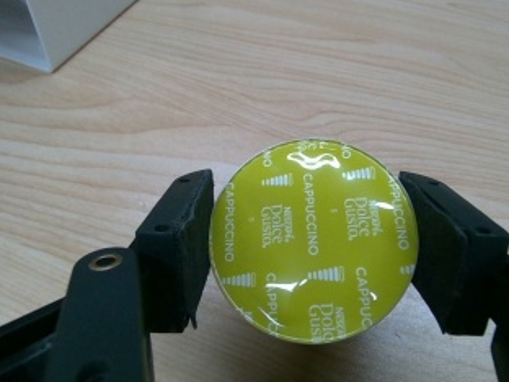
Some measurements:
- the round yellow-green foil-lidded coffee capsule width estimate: 45 mm
